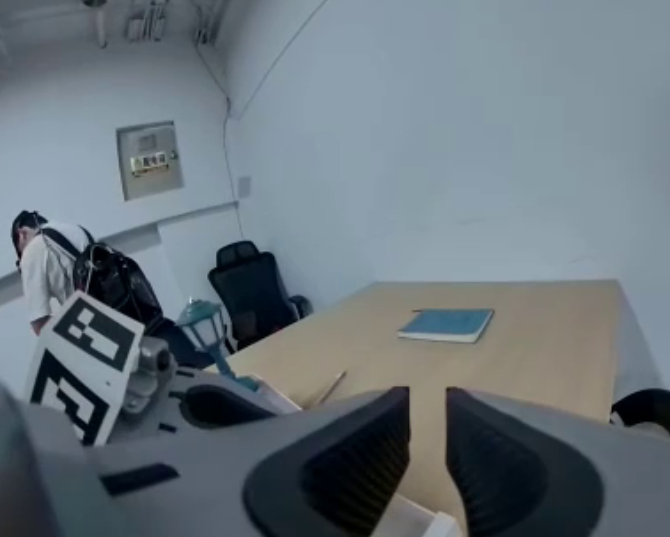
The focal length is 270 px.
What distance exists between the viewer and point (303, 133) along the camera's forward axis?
4.556 ft

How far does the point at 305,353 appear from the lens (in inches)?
29.89

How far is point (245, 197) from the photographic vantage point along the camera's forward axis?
2.237 meters

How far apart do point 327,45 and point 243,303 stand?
174.3cm

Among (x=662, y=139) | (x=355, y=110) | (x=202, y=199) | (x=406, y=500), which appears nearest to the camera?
(x=406, y=500)

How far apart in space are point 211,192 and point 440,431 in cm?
236.4

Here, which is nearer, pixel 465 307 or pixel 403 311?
pixel 465 307

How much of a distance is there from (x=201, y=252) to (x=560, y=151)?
237.5cm

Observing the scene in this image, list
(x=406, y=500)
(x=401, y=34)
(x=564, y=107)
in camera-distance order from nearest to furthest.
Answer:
(x=406, y=500), (x=564, y=107), (x=401, y=34)

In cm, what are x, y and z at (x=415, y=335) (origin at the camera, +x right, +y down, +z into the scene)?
(18.8, 16.6, 61.8)

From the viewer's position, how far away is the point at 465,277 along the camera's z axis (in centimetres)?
84.9

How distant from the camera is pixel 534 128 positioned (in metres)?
0.514

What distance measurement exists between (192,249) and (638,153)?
8.482 feet

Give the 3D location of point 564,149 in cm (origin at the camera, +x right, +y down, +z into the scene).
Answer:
(55.4, -31.0, 46.7)

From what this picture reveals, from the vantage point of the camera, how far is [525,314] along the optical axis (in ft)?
1.659

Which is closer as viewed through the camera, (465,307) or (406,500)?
(406,500)

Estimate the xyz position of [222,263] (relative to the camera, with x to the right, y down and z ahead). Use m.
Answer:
(-0.848, -0.036, 2.076)

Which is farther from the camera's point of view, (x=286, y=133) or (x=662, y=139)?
(x=286, y=133)

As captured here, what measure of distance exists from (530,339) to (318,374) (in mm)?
476

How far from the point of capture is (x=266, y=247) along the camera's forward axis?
7.362 feet

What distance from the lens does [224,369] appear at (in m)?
0.474

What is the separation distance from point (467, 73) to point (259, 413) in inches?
36.08

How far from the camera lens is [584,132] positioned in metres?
0.412
